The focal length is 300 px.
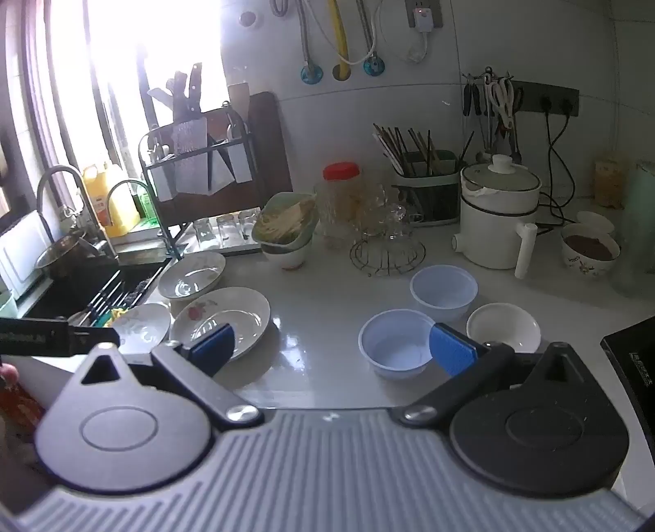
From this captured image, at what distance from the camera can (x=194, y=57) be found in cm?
70.3

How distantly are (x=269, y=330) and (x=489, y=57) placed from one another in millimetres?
837

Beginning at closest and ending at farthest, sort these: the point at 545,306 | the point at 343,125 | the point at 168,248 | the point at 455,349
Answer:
1. the point at 455,349
2. the point at 545,306
3. the point at 343,125
4. the point at 168,248

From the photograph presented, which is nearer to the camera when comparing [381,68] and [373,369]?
[373,369]

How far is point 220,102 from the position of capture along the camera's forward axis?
0.719m

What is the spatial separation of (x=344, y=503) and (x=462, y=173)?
2.012ft

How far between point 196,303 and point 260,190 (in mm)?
298

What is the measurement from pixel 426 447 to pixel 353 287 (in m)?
0.544

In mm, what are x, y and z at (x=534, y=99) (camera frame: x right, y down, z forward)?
(563, -423, 620)

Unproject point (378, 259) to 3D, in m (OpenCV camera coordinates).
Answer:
(0.100, 0.018, 0.650)

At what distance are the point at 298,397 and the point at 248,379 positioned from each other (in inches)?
3.54

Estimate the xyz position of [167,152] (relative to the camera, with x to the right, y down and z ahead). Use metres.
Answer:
(-0.406, -0.245, 0.638)

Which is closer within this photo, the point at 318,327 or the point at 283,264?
the point at 318,327

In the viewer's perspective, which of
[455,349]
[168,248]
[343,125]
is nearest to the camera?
[455,349]

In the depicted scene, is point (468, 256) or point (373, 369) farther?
point (468, 256)

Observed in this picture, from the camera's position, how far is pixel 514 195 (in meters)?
0.460

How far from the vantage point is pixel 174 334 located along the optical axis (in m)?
0.493

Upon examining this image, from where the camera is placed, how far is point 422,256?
63.5cm

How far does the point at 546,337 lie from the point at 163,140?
90.6 cm

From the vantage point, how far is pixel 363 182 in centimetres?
71.2

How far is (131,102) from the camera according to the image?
0.826 meters

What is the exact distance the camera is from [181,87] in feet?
1.746

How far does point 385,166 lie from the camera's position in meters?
0.762
